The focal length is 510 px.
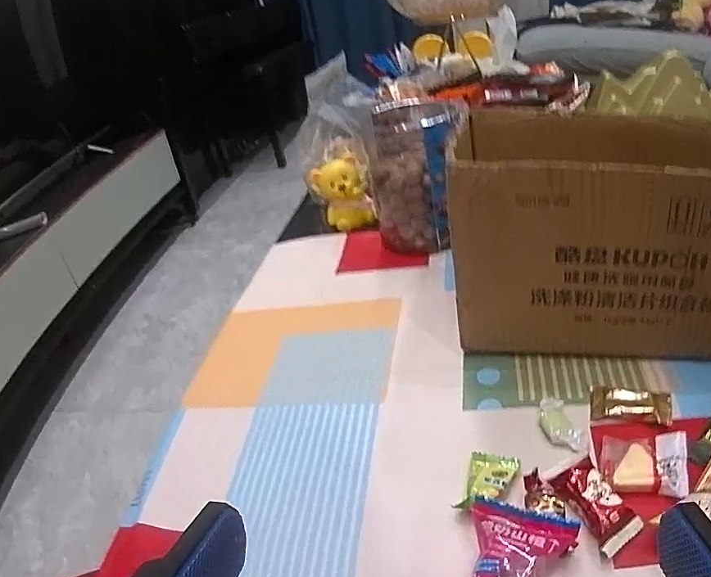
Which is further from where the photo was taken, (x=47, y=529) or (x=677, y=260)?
(x=47, y=529)

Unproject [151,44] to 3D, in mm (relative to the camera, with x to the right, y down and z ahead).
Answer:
(-752, -876, 1545)

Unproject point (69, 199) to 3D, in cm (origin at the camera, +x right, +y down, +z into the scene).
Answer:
(-84.4, -28.4, 129.1)

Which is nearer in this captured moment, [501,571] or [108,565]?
[501,571]

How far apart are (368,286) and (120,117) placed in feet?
5.520

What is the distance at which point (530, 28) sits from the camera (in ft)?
6.399

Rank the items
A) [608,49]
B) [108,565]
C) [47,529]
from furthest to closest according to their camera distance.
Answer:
[608,49] > [47,529] > [108,565]

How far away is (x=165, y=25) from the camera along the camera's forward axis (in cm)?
184.0

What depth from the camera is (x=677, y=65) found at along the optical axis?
15.97 inches

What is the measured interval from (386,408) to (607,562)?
185mm

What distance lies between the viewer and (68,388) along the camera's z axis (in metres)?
1.206

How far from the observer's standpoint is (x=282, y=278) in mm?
536

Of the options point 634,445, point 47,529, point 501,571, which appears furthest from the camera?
point 47,529

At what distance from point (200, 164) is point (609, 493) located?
2.180 metres

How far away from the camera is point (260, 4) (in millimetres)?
2570

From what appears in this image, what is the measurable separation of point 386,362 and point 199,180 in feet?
6.411

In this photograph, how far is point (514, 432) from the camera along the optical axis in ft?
1.007

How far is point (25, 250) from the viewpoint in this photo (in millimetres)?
1060

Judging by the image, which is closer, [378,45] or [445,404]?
[445,404]

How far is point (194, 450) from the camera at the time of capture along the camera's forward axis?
1.179 feet

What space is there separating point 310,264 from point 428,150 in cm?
17.9

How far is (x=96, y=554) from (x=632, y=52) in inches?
88.76

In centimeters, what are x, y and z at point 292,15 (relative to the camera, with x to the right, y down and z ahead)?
(-40.2, -148.4, 245.1)
